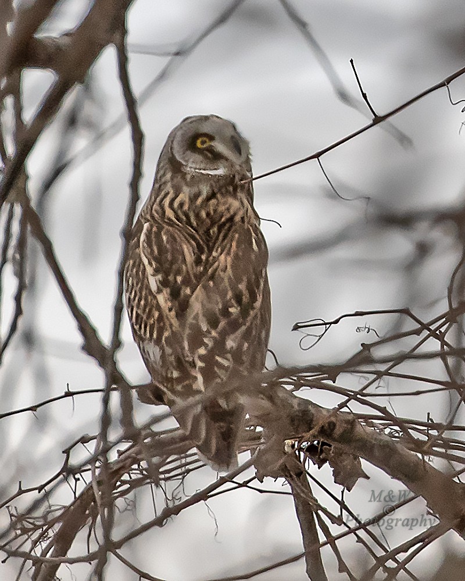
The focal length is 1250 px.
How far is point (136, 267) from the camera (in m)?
1.302
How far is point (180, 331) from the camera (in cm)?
120.7
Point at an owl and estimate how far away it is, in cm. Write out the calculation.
Pixel: (200, 284)
Endpoints: (200, 115), (215, 467)
Span in the image = sqrt((215 - 200)^2 + (467 - 115)^2) = 352 px
Actual span: about 35.0 cm
Distance from the camera = focal length * actual span / span in the image = 1250 * 35.0 / 352 = 124.3 cm
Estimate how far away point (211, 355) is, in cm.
115.7
